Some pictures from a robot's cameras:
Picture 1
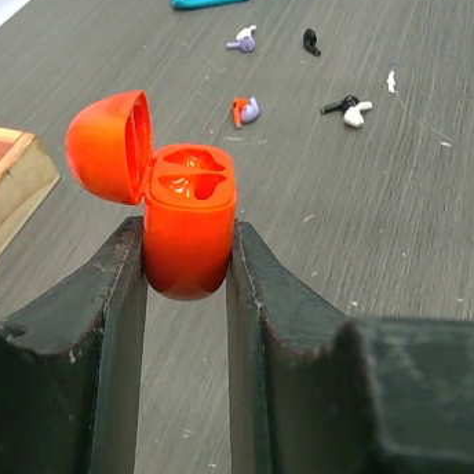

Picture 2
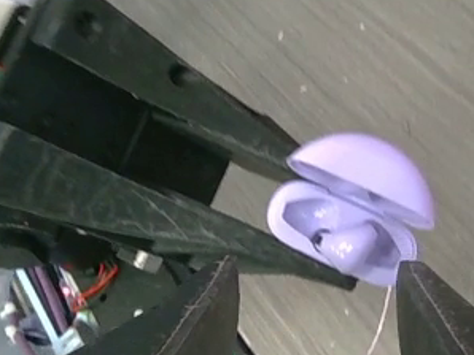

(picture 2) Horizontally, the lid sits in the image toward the right.
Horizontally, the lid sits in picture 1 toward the left.
